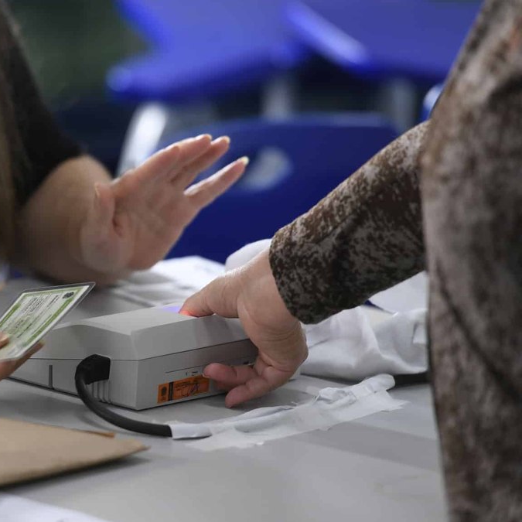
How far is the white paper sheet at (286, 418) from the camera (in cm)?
198.3
